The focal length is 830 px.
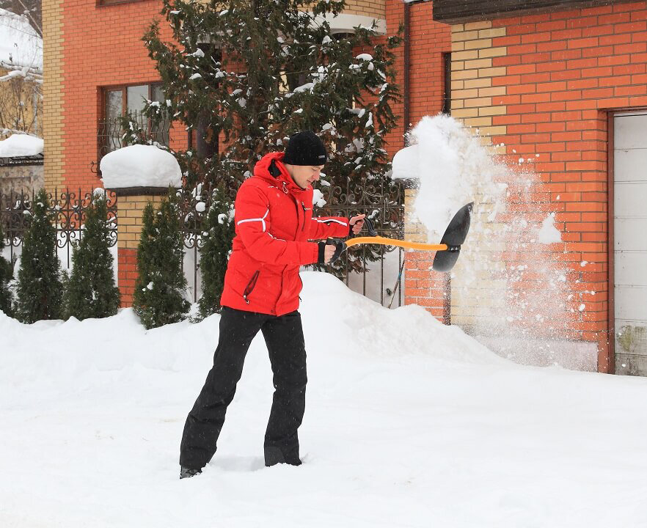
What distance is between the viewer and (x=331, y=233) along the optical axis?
15.1 feet

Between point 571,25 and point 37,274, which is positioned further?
point 37,274

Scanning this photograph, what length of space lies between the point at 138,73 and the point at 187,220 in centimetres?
619

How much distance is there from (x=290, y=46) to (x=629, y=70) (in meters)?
5.25

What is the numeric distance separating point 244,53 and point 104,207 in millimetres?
2655

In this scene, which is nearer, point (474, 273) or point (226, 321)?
point (226, 321)

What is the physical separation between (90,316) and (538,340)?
4.65 metres

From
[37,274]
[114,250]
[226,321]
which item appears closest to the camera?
[226,321]

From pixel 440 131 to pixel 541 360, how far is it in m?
2.17

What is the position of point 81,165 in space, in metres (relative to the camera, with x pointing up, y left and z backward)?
(1.78, 4.37, -14.95)

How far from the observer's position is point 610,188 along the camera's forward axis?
264 inches

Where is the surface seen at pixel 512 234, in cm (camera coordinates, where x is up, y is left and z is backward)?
(25, -156, -683)

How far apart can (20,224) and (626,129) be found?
6.90 meters

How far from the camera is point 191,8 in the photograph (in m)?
10.0

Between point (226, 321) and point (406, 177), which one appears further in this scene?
point (406, 177)

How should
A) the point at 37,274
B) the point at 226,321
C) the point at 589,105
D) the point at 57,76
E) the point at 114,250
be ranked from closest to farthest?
1. the point at 226,321
2. the point at 589,105
3. the point at 37,274
4. the point at 114,250
5. the point at 57,76

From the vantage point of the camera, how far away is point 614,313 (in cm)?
683

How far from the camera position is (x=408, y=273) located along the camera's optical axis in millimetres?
7562

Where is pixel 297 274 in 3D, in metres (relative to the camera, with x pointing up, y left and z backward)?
(-0.06, 0.14, -4.29)

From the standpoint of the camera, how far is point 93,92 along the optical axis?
48.5ft

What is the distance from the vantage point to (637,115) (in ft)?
21.7

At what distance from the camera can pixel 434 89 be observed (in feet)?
43.3

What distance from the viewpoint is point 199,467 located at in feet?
13.6
